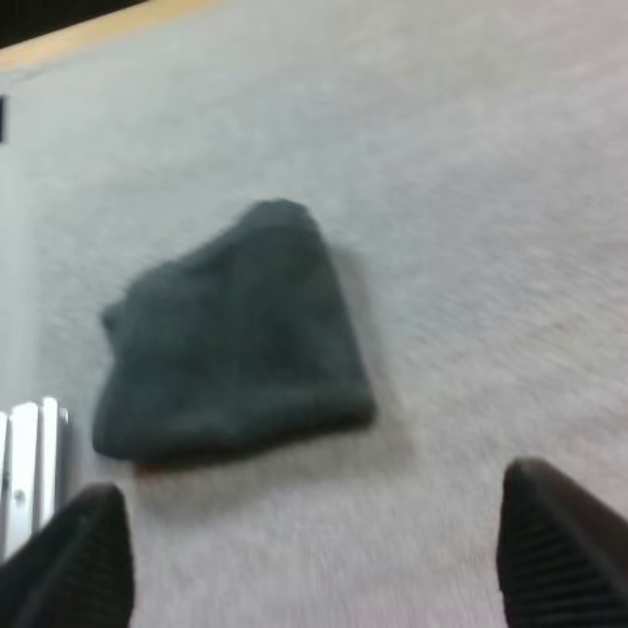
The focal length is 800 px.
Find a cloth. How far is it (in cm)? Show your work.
Position in the image: (232, 336)
Edge pixels: (117, 356), (345, 306)
Size in pixels = √((345 − 117)² + (356 − 306)²) = 233 px
Actual size ≈ 12.1 cm
Distance from the camera = focal length × actual size ÷ size in pixels = 800 × 12.1 ÷ 233 = 41.5 cm
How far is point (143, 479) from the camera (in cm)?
40.4
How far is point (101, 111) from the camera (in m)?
0.64
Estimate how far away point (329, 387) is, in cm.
38.7
